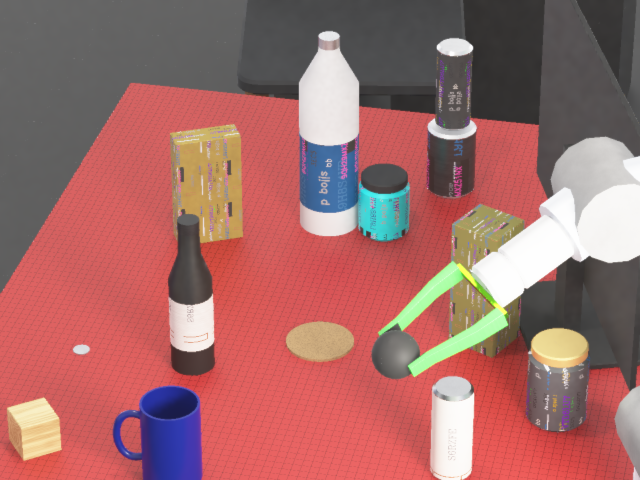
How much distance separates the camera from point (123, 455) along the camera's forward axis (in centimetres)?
320.8

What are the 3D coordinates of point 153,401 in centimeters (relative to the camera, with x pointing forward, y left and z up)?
(319.6, 21.3, -20.7)

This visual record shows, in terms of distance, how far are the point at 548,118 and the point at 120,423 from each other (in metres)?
0.83

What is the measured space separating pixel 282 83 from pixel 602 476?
1.68m

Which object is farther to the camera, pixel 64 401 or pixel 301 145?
pixel 301 145

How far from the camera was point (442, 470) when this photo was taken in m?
3.20

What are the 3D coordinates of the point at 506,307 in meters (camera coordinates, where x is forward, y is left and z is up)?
(3.436, -0.256, -0.093)

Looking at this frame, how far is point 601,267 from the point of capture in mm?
3337

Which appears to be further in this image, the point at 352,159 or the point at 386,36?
the point at 386,36

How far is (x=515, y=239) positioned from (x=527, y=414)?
0.46m

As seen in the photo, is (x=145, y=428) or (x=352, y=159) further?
(x=352, y=159)

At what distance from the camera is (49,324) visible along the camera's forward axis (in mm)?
3525

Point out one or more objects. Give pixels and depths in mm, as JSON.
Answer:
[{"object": "can", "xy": [451, 161], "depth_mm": 3783}, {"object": "bottle", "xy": [191, 303], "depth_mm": 3354}]

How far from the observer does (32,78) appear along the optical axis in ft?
18.80

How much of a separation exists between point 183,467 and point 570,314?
2.063 feet

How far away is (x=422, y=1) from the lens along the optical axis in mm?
5020

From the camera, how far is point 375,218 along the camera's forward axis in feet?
12.11

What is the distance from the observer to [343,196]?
369.9 centimetres
